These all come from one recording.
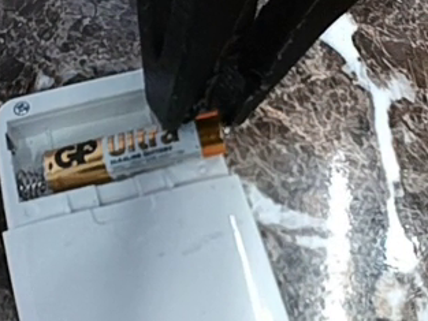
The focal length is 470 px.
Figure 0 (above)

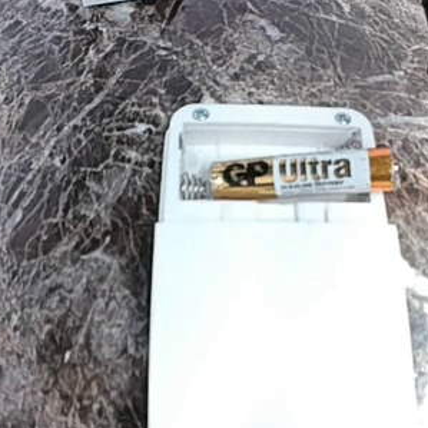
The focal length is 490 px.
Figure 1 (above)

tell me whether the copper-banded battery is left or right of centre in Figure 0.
Left.
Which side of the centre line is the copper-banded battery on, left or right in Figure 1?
Right.
